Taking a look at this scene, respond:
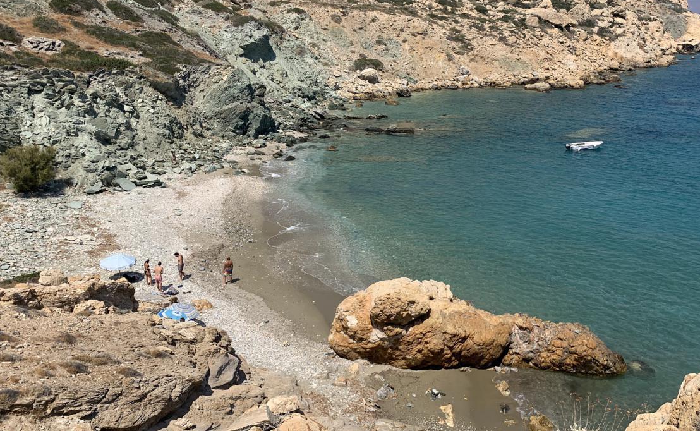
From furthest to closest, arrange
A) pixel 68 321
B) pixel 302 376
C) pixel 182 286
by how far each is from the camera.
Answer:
1. pixel 182 286
2. pixel 302 376
3. pixel 68 321

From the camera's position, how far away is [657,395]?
17.2m

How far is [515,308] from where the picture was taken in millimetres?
22314

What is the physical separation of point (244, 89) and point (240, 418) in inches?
1555

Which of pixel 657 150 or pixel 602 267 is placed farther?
pixel 657 150

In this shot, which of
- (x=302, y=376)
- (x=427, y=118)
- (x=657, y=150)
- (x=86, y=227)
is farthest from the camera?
(x=427, y=118)

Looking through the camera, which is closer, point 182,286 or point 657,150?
point 182,286

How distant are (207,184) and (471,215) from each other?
1881 centimetres

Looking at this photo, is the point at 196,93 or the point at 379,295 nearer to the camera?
the point at 379,295

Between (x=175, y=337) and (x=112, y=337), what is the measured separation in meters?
1.88

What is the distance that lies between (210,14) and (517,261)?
201 feet

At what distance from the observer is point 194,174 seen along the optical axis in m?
38.4

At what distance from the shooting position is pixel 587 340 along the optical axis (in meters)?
18.2

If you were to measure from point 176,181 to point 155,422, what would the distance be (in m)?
27.4

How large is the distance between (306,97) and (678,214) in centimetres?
4511

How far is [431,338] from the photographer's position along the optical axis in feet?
59.5

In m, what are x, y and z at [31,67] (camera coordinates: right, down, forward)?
(-24.30, -11.30, 39.11)

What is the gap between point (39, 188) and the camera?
31525 mm

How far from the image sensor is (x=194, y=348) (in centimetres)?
1494

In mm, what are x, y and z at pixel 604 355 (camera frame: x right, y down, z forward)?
(9392, 5151, 18088)

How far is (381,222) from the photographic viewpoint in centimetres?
3144

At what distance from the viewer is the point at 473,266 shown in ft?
84.7

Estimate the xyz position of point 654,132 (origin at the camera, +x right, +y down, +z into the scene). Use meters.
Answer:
(32.93, -8.99, 52.64)
